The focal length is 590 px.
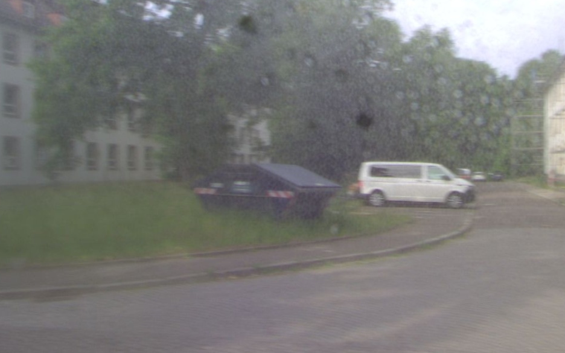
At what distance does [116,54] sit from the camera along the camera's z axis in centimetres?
3133

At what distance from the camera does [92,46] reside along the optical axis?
30.9m

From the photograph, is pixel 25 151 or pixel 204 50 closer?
pixel 204 50

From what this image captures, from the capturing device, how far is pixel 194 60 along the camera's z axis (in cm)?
2953

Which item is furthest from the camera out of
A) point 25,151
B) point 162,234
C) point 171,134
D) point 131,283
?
point 25,151

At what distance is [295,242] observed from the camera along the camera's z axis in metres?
12.5

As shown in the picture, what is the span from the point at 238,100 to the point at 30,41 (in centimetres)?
2201

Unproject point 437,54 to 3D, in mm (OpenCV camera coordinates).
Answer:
(13945, -10585, 52407)

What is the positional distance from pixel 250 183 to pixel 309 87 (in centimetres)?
3162

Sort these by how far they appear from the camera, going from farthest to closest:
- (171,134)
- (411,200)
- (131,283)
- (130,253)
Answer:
(171,134) → (411,200) → (130,253) → (131,283)

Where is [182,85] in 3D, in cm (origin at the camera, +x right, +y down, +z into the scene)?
(-488, -428, 2948)

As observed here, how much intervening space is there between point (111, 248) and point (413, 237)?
6.83 m

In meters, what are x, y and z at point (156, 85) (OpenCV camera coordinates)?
(-6.27, -4.38, 29.93)

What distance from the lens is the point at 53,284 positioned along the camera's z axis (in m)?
8.88

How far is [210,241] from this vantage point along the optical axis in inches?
470

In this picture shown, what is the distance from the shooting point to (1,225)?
11748 millimetres

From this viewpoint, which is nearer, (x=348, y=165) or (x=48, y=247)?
(x=48, y=247)

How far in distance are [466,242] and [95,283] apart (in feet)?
26.9

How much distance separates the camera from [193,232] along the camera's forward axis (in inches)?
477

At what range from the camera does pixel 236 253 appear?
11.5 meters

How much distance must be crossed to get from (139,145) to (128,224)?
4578 cm

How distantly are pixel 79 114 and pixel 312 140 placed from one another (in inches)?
814

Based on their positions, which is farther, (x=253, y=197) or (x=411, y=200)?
(x=411, y=200)
